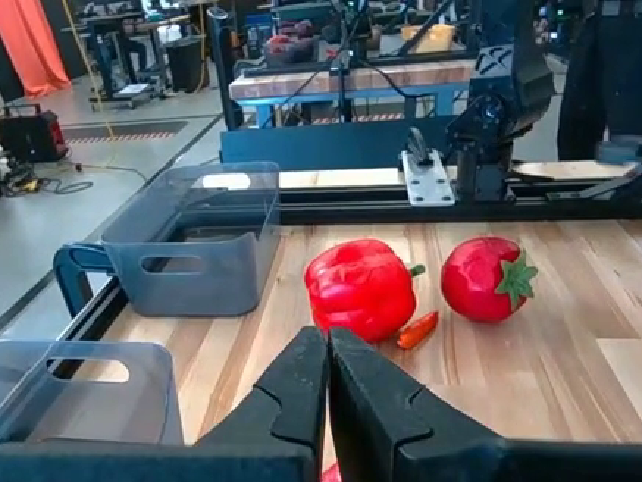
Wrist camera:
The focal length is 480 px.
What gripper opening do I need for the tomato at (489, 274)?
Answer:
0.069 m
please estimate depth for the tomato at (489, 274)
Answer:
0.358 m
